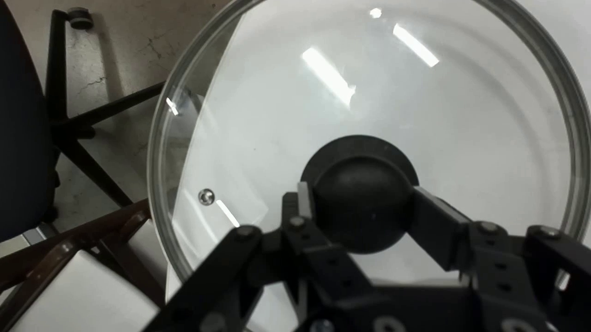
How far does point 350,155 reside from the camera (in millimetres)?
166

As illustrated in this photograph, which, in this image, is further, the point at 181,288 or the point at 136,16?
the point at 136,16

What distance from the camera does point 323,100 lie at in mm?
225

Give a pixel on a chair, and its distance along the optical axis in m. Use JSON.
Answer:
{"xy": [28, 129], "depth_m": 0.585}

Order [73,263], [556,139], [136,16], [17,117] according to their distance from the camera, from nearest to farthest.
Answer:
1. [556,139]
2. [73,263]
3. [17,117]
4. [136,16]

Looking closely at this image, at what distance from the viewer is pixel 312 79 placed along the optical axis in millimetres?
224

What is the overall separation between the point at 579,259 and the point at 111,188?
1.128 m

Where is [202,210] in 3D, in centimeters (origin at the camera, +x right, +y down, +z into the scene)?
(-6.4, 3.0, 23.2)

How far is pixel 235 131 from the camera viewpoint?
23.2 cm

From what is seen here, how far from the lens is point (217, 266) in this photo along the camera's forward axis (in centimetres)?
10.0

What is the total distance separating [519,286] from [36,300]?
57.5cm

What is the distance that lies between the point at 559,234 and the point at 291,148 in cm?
15.2

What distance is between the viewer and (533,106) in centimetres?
20.7

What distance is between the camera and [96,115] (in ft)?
3.052

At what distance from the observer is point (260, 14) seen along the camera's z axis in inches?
8.57

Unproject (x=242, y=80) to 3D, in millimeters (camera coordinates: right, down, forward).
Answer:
(-36, -58, 227)

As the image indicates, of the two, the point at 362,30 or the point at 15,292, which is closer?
the point at 362,30
